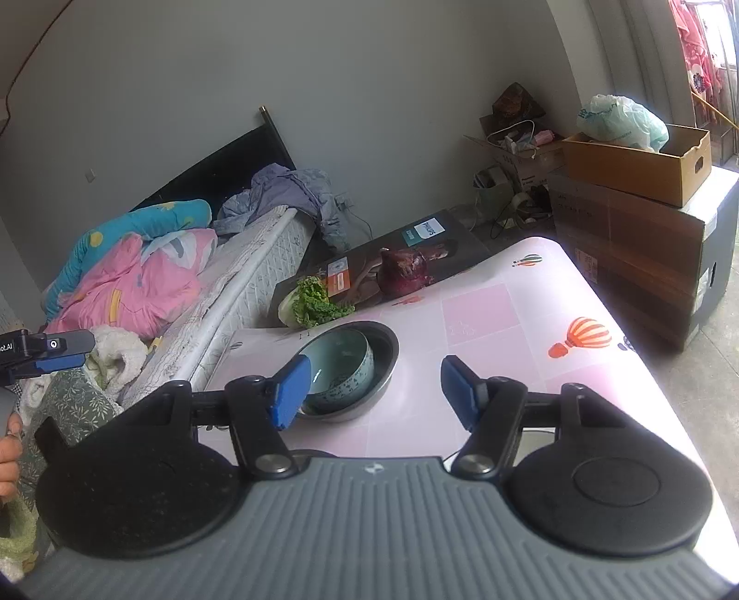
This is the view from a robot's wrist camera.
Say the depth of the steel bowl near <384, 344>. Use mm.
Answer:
446 mm.
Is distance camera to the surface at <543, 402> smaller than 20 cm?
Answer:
Yes
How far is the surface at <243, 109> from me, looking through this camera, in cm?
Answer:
Approximately 167.9 cm.
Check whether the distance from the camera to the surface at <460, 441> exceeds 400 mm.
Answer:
No
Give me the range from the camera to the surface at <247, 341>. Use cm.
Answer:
Its depth is about 71.9 cm.
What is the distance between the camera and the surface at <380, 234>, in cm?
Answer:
It's about 203.0 cm away.
